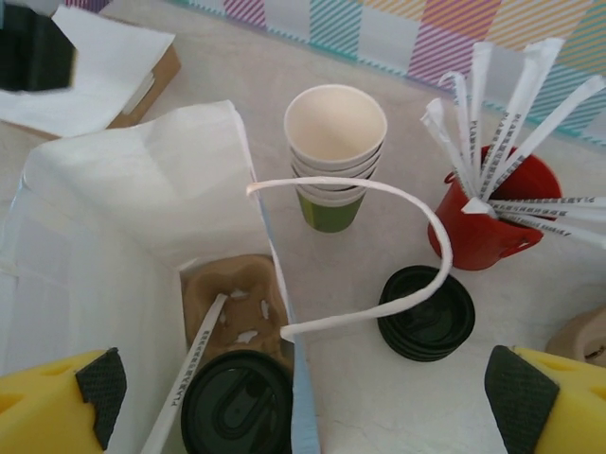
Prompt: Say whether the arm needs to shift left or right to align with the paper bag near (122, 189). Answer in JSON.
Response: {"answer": "left"}

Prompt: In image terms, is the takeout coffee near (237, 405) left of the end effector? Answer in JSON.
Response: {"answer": true}

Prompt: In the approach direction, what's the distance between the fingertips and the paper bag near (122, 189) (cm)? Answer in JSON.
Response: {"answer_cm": 16.6}

